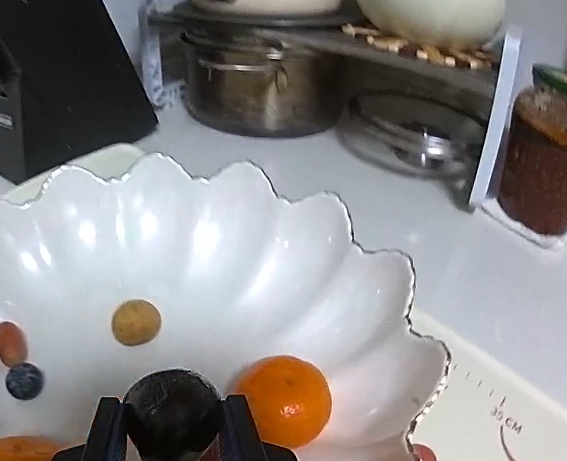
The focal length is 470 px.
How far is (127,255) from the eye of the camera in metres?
0.294

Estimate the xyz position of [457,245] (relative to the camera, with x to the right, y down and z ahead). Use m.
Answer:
(0.154, 0.010, 0.388)

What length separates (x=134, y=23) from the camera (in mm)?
487

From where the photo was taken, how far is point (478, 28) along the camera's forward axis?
1.288 feet

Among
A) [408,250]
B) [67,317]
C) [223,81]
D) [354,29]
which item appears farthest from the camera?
[223,81]

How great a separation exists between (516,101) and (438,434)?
303mm

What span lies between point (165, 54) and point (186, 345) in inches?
16.07

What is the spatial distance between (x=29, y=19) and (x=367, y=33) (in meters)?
0.311

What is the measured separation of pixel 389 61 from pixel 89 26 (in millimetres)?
271

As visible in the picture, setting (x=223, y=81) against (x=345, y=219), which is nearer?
(x=345, y=219)

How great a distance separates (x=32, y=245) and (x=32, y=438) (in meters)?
0.142

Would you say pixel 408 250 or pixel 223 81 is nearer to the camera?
pixel 408 250

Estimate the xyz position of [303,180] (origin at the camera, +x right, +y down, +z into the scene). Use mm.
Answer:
(21, -49, 452)

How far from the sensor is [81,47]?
378 millimetres

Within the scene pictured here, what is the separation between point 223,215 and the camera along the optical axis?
0.984ft

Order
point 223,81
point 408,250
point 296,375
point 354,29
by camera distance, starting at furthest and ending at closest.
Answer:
point 223,81, point 354,29, point 408,250, point 296,375

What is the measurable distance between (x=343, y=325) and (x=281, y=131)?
30.8 cm

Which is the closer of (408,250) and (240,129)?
(408,250)

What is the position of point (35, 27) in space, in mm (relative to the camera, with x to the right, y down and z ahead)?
(-198, -182, 331)

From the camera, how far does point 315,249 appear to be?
0.279m

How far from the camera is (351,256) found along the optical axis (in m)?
0.262

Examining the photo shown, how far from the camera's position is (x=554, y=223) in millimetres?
398

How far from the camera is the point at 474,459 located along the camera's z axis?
22.2 cm
